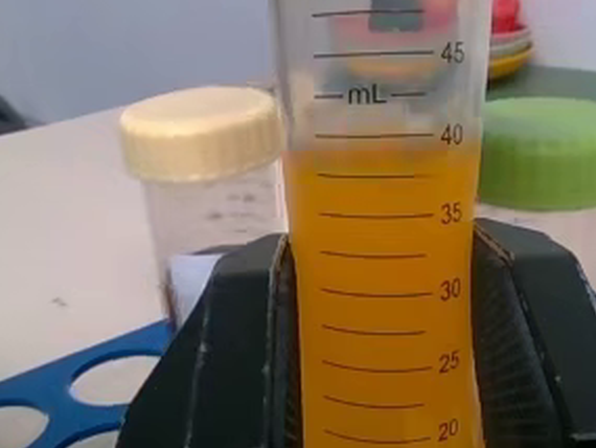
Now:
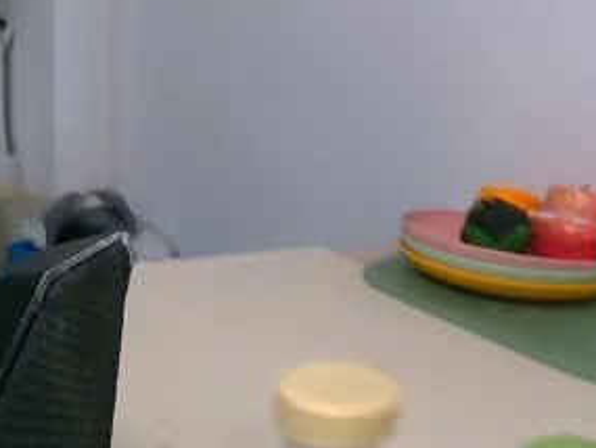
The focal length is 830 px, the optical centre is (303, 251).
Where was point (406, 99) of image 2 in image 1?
out of view
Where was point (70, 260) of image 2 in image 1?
on the gripper
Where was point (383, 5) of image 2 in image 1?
out of view
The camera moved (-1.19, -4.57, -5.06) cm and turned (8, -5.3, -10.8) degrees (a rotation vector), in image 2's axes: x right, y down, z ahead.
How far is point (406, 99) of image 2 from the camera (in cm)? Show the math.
In image 1: out of view, so can't triangulate
Depth by eye ≈ 89.3 cm
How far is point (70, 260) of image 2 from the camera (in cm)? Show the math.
In image 1: it moves with the camera, so can't triangulate
Depth by eye ≈ 8.7 cm
